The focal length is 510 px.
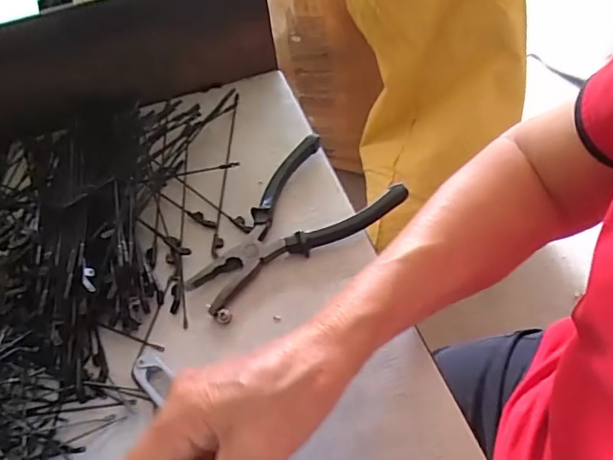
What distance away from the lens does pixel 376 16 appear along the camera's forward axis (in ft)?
2.949

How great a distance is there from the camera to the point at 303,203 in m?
0.424

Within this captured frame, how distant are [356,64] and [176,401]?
102.4 centimetres

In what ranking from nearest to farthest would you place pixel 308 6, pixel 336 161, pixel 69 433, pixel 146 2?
pixel 69 433 < pixel 146 2 < pixel 308 6 < pixel 336 161

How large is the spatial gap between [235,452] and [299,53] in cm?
100.0

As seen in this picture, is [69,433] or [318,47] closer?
[69,433]

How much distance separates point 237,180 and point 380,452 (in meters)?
0.243

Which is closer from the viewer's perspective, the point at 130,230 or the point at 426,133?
the point at 130,230

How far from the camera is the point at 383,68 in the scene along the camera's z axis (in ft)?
3.276

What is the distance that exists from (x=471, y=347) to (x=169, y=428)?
14.85 inches

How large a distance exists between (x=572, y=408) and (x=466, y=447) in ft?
0.222

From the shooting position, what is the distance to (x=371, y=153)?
1.257m

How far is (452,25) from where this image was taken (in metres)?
0.940

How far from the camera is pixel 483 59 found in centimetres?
101.4

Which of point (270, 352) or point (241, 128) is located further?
point (241, 128)

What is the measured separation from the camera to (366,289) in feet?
0.891

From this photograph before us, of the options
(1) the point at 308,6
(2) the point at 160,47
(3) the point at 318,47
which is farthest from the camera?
(3) the point at 318,47

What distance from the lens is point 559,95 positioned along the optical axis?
5.510ft

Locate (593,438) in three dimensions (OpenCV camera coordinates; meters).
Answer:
(0.151, 0.110, 0.272)

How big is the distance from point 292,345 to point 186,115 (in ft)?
0.888

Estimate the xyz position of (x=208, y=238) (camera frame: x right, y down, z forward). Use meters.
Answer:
(-0.080, 0.007, 0.406)

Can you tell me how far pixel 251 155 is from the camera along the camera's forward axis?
45.1cm

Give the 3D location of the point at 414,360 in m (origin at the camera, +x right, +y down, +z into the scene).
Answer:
(0.069, 0.083, 0.325)
